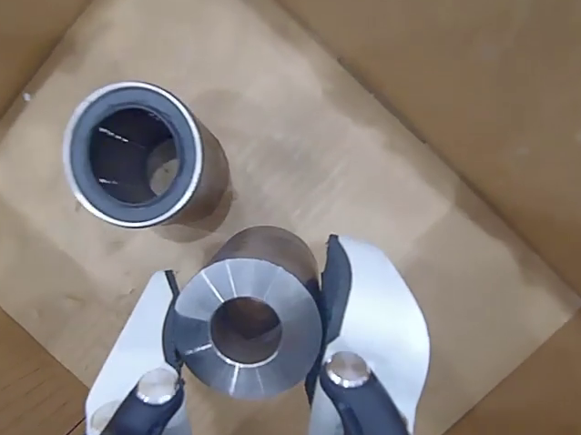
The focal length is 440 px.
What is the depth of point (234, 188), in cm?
22.2
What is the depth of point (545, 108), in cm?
11.8
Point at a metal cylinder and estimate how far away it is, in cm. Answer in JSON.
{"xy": [142, 164], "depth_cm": 21.1}
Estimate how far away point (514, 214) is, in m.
0.196
